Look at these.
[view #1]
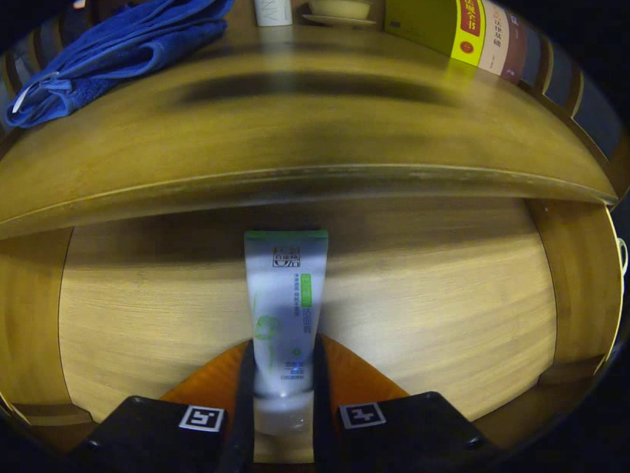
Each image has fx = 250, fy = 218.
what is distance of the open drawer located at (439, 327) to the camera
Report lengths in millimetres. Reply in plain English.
Close to 163 mm.
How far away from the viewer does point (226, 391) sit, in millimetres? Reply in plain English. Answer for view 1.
Approximately 82 mm.
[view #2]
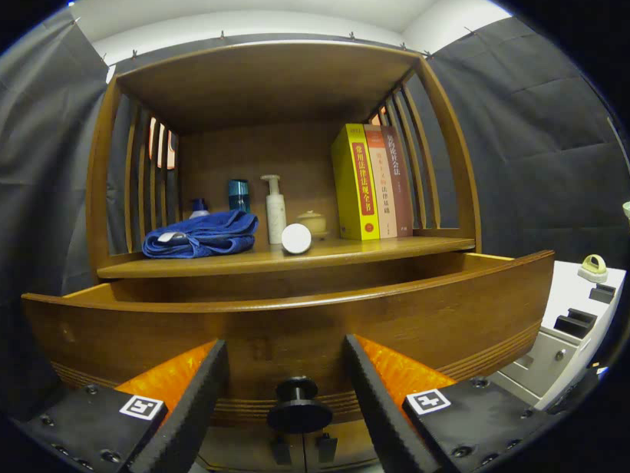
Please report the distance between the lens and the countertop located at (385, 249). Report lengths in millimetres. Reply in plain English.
Looks like 341 mm.
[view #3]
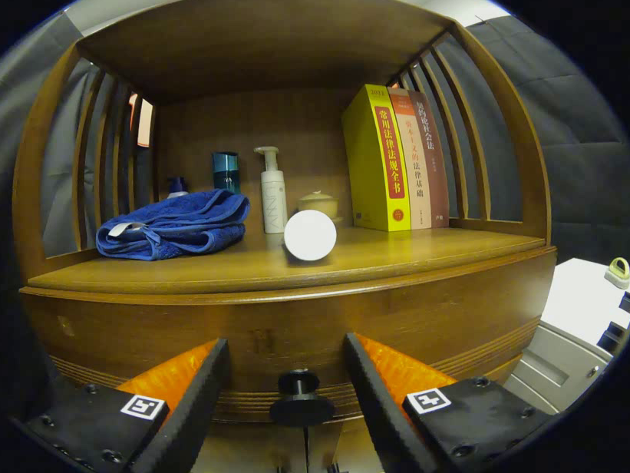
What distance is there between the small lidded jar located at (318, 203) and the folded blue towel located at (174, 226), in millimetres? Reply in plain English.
Close to 290 mm.
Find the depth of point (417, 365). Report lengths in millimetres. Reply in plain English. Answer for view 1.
Maybe 153 mm.
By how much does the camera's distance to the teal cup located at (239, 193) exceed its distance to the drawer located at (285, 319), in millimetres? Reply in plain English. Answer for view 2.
About 472 mm further away.
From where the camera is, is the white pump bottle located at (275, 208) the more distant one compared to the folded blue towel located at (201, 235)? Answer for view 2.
Yes
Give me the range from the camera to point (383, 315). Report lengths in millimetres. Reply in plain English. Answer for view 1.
I'd say 162 mm.
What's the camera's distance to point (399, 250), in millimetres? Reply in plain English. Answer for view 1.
Roughly 177 mm from the viewpoint.
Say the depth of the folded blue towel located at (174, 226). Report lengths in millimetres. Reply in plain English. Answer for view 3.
266 mm, roughly.
